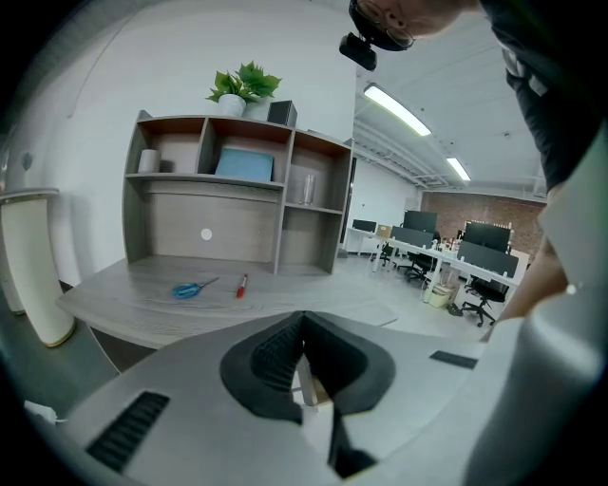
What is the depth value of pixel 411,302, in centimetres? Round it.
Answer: about 174 cm
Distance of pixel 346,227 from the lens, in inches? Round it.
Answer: about 150 in
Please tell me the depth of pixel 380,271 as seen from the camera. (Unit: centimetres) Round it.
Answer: about 294 cm
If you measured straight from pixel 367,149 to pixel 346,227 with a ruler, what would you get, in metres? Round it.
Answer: about 2.15 m
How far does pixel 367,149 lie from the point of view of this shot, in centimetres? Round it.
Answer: about 312 cm
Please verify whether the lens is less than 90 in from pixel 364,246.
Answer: nope
